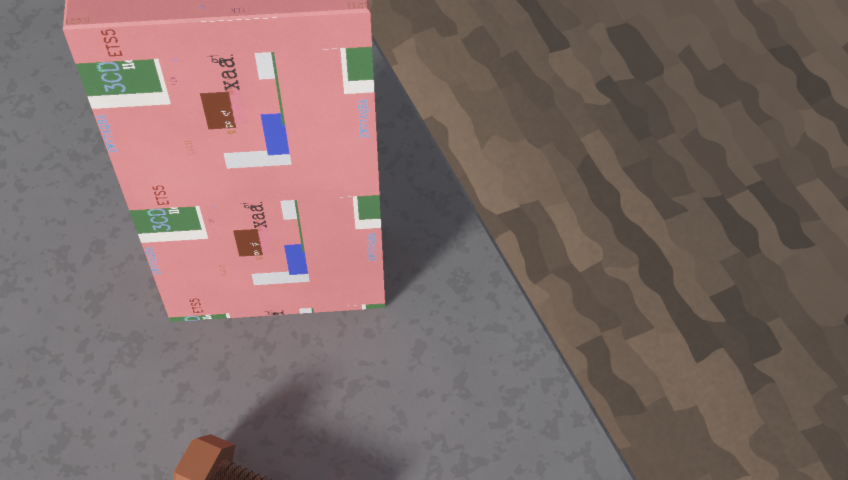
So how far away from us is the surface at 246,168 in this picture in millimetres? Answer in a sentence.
In this image, the depth of the surface at 246,168 is roughly 420 mm.

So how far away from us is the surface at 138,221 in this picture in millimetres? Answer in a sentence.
In this image, the depth of the surface at 138,221 is roughly 443 mm.

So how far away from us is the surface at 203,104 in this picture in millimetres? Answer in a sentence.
In this image, the depth of the surface at 203,104 is roughly 389 mm.

